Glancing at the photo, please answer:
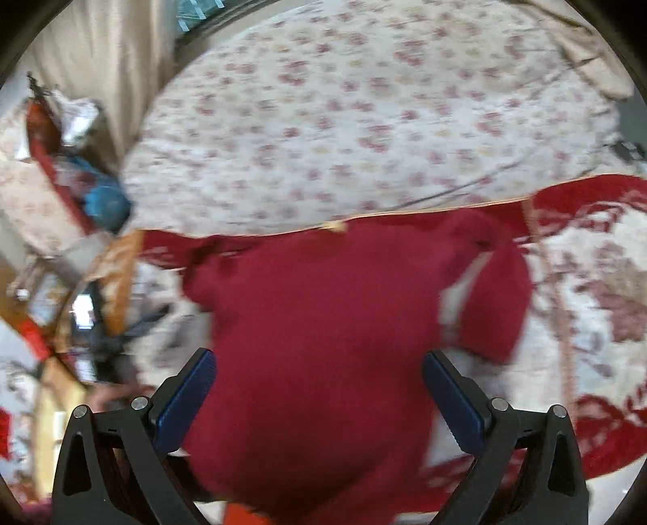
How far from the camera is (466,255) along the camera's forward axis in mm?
340

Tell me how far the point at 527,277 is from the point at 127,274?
906 mm

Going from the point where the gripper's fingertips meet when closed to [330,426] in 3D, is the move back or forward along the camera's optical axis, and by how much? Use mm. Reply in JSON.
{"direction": "forward", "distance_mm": 131}

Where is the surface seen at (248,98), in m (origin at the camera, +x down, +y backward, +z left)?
(-0.440, -0.473, 0.173)

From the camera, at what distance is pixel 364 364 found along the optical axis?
0.987 feet

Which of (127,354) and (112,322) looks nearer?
(127,354)

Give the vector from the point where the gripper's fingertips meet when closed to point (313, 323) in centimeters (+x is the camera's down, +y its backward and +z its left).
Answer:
(3.0, -23.4, 1.0)

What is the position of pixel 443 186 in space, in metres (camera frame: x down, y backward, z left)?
(-0.188, -0.441, -0.254)

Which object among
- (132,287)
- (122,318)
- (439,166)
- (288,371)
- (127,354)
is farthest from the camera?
(132,287)

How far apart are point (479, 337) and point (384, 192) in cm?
34.5

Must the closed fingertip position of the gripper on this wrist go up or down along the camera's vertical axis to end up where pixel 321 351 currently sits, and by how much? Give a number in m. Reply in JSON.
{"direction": "down", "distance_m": 0.064}

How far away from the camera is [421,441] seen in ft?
0.735

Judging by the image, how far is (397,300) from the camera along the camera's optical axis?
33.9 cm

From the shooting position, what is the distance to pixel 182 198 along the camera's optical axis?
65.1 centimetres

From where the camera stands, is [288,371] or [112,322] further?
[112,322]

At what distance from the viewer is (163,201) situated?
68.4 cm

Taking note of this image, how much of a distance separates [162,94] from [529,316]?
106.3cm

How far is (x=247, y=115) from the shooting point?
50.0cm

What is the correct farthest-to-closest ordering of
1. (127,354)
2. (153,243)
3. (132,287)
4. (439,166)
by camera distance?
(153,243), (132,287), (439,166), (127,354)

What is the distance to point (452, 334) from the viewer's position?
289 mm

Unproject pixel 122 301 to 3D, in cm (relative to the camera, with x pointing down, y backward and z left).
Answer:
(6.2, -50.5, 52.0)

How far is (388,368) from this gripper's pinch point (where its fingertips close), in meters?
0.195

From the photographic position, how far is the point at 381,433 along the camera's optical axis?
9.42 inches

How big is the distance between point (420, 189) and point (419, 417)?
419 mm

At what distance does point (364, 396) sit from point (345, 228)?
1.133ft

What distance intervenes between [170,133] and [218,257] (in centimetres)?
46.7

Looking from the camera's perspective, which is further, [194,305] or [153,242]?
[153,242]
